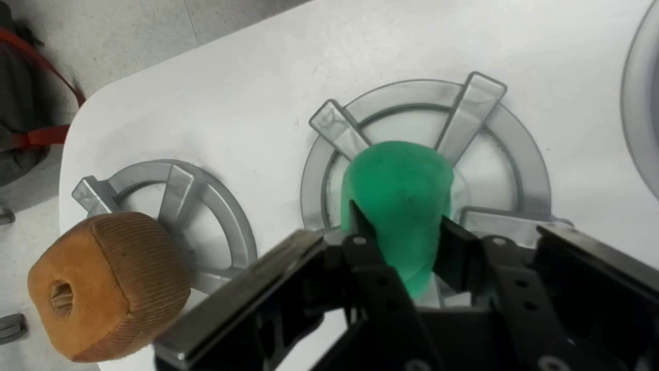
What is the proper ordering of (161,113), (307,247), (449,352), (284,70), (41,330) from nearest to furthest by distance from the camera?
(449,352), (307,247), (284,70), (161,113), (41,330)

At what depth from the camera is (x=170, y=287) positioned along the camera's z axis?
21.5cm

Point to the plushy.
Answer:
(403, 175)

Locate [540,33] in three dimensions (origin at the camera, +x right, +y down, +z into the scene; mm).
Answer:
(110, -80, 197)

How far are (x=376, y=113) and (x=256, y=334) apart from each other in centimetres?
15.4

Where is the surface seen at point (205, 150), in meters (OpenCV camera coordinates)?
(-0.084, -0.025, 0.255)

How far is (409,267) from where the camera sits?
14.9 centimetres

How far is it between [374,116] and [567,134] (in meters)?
0.102

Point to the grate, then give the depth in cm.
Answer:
[530, 170], 19.9 cm

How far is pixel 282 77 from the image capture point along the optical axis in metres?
0.235

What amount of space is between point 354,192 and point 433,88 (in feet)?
0.277

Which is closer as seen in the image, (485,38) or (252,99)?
(485,38)

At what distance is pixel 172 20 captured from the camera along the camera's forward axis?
2.401ft

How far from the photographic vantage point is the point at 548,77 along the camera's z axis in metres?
0.199

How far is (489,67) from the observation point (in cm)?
20.5

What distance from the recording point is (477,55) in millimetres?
206

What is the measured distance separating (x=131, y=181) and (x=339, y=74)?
16.1 centimetres

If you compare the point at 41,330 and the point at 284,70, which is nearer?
the point at 284,70

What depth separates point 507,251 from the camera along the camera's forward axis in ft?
0.396
